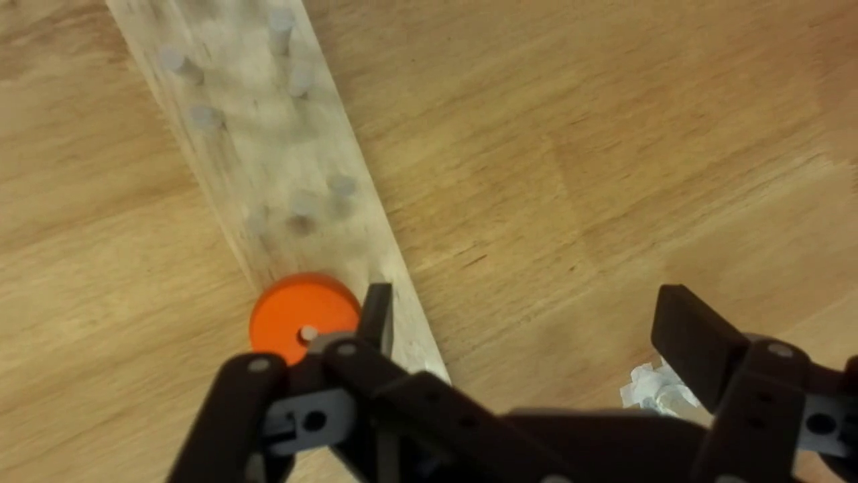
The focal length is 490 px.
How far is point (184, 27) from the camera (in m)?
0.151
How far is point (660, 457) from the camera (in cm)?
8.5
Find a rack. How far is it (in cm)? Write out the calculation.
Position in the image: (268, 158)
Opposite edges: (217, 221), (360, 148)
Apparent size = sqrt((360 - 217)^2 + (221 - 148)^2) = 161 px
Actual size ≈ 5.5 cm
Depth = focal length * actual size / apparent size = 490 * 5.5 / 161 = 16.7 cm
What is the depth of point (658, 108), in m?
0.218
